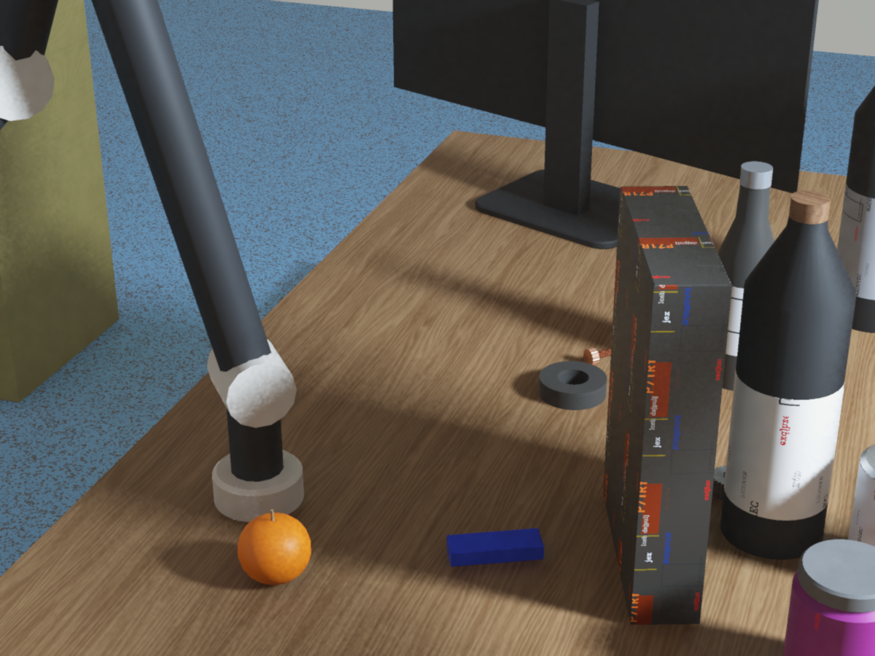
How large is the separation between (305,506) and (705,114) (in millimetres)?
732

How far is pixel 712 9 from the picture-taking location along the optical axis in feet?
5.635

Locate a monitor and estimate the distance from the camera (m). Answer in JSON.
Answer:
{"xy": [616, 90], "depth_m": 1.843}

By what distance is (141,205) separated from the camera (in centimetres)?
435.1

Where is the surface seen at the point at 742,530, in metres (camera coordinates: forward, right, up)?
(1.279, 0.258, -0.171)

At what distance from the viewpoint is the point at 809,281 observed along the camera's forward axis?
1.171 metres

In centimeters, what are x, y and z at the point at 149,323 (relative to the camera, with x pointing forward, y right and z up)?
(367.5, -70.0, 1.0)

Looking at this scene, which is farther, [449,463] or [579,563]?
[449,463]

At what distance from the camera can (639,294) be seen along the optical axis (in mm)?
1130

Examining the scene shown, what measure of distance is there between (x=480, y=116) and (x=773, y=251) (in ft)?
12.777

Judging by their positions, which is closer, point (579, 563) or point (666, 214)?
point (666, 214)

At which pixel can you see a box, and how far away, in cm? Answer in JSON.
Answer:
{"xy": [663, 401], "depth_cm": 110.5}

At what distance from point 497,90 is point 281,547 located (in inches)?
36.09

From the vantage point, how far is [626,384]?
3.953 ft

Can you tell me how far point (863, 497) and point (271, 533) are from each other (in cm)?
47.6

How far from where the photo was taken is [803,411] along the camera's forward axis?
121.0 centimetres

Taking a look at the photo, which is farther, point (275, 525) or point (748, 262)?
point (748, 262)

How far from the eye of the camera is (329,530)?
4.319 feet

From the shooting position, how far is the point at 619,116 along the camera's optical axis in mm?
1855
